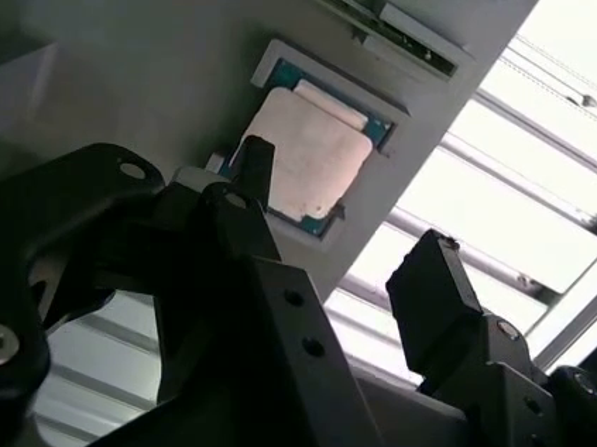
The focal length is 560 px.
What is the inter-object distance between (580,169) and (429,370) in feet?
0.486

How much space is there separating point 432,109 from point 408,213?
4.8cm

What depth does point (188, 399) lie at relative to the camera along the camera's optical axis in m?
0.073

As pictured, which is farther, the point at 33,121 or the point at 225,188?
the point at 33,121

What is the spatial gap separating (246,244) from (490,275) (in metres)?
0.185

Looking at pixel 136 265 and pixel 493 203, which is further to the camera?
pixel 493 203

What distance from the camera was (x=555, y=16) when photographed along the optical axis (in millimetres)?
203

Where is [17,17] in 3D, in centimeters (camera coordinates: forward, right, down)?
(20.1, -10.0, -7.3)

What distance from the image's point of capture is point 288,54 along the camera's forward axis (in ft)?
0.635

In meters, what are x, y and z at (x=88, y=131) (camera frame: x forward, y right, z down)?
(0.219, -0.082, -0.036)

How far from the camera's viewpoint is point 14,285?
71 mm

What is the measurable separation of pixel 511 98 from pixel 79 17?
16.3cm

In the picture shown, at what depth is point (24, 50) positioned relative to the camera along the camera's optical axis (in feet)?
0.633

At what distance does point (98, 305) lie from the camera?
101mm

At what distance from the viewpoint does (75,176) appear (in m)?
0.097

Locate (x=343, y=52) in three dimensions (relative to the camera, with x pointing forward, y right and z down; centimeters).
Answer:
(20.3, 1.6, -6.1)

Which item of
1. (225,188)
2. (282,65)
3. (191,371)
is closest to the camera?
(191,371)

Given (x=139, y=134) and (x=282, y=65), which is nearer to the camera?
(x=282, y=65)

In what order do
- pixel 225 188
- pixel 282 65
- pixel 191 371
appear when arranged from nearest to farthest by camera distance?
pixel 191 371 → pixel 225 188 → pixel 282 65

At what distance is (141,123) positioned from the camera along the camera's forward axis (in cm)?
21.7

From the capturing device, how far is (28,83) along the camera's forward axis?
201 mm

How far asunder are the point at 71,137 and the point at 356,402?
0.187 meters

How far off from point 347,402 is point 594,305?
23.3cm
